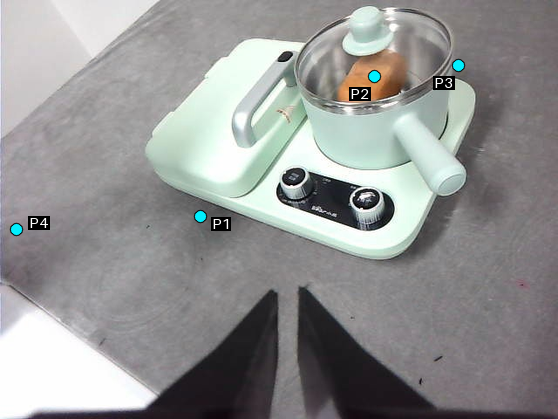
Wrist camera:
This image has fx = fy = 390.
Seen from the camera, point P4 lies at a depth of 24.0 inches.
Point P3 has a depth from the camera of 22.4 inches.
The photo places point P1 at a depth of 20.7 inches.
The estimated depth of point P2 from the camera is 15.4 inches.
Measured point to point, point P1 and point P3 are 16.7 inches apart.
